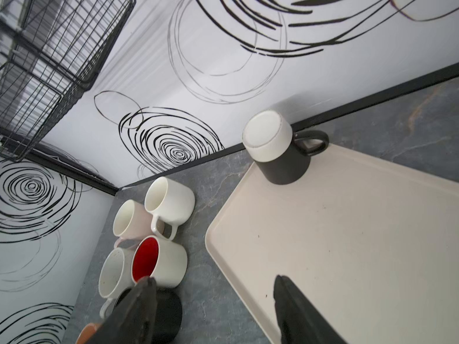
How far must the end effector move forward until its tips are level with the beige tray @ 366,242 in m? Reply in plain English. The axial distance from the jaws to the beige tray @ 366,242 is 0.119 metres.
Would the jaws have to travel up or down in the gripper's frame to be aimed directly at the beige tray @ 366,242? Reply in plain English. To aim directly at the beige tray @ 366,242, the end effector must shift, in its own frame, down.
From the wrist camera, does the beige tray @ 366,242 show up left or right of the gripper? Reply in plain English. Relative to the end effector, the beige tray @ 366,242 falls on the right.
